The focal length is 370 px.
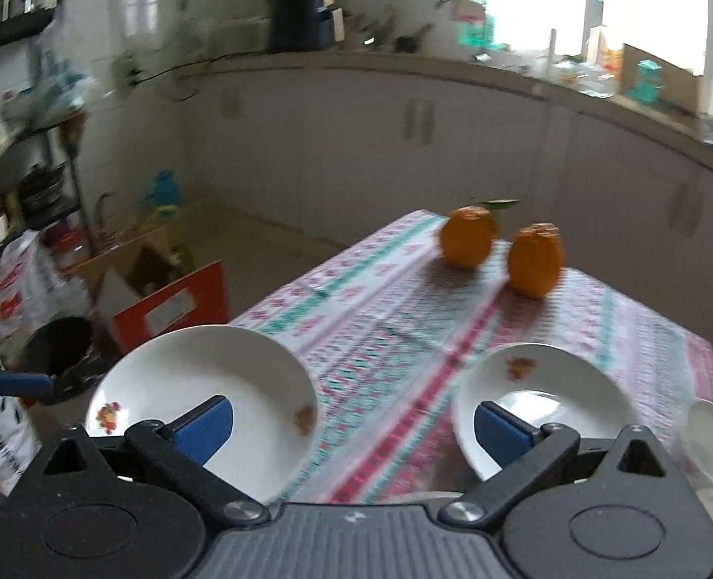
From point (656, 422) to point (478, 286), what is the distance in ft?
0.905

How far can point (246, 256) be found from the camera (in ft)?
5.073

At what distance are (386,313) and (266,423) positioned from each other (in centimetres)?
18.1

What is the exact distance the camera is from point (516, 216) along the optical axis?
1028 mm

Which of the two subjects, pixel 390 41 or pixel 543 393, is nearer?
pixel 543 393

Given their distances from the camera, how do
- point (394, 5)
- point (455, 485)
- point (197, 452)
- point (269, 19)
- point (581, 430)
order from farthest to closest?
point (394, 5), point (269, 19), point (581, 430), point (455, 485), point (197, 452)

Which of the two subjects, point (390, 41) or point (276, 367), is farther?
point (390, 41)

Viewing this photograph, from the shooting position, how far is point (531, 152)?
915mm

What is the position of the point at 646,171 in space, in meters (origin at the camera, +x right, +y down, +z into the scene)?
(0.763, -0.328, 0.742)

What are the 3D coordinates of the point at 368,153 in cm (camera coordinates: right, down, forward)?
(3.9, -45.4, 119.6)

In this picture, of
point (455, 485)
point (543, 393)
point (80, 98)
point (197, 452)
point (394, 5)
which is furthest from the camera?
point (394, 5)

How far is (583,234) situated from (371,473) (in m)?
0.981

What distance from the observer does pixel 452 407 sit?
0.990ft

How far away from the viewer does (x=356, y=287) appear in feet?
1.427

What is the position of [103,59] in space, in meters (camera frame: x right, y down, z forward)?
(-1.048, -0.989, 1.086)

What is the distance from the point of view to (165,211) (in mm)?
1150

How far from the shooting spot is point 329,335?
36.6 centimetres

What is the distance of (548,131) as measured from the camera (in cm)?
86.1

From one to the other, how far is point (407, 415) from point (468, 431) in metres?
0.056

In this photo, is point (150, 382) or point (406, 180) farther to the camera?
point (406, 180)

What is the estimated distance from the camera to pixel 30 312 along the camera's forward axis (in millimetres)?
777

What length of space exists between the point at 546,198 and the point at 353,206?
67.0 centimetres

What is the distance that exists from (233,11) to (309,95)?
0.778 meters
